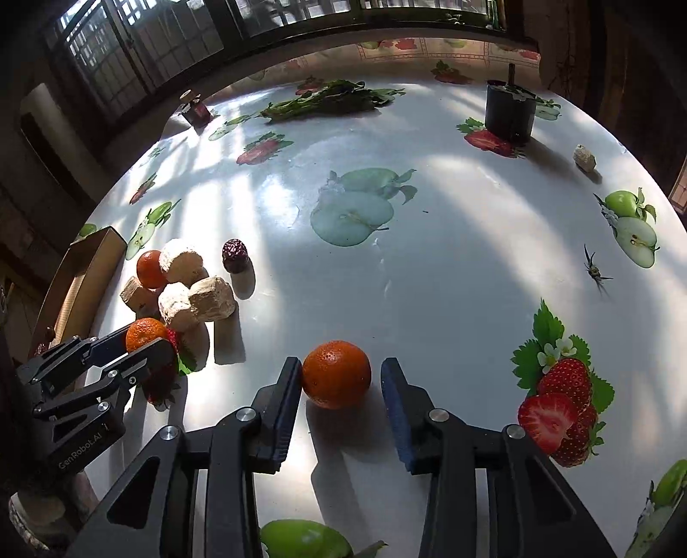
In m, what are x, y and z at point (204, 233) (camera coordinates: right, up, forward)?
(-0.125, 0.058, 0.216)

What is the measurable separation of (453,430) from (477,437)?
0.011 metres

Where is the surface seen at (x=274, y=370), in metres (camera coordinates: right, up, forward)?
(-0.036, -0.041, 0.140)

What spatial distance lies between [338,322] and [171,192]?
317 millimetres

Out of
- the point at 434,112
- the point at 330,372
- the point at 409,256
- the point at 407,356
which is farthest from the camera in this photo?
the point at 434,112

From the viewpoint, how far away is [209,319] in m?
0.154

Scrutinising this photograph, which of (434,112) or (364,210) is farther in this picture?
(434,112)

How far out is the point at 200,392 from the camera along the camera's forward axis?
5.54 inches

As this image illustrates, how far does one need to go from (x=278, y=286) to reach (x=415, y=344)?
0.092 m

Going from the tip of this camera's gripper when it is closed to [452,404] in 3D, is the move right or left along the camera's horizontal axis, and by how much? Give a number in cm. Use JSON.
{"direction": "right", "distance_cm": 5.3}

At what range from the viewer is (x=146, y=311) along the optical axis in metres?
0.180

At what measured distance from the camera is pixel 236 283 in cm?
17.6

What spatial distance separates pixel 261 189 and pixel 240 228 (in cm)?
5.1

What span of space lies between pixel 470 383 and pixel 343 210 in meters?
0.144

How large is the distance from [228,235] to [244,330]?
9.3cm

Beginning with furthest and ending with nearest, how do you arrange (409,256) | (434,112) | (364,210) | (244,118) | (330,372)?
(244,118) → (434,112) → (364,210) → (409,256) → (330,372)

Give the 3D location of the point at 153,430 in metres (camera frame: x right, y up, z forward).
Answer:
(-0.129, -0.093, 0.132)

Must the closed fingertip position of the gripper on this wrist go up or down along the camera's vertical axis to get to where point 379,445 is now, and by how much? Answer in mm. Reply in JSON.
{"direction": "down", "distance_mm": 34}

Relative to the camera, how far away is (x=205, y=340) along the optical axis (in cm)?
15.9

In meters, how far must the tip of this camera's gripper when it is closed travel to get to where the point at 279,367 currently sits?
0.036

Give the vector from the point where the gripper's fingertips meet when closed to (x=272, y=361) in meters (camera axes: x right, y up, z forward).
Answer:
(-0.039, 0.000, 0.013)

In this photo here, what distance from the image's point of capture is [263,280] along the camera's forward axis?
0.172m

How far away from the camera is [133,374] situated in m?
0.115

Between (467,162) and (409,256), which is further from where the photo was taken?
(467,162)

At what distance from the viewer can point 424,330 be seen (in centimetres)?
13.2

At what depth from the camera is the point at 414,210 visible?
17.5 centimetres

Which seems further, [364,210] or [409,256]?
[364,210]
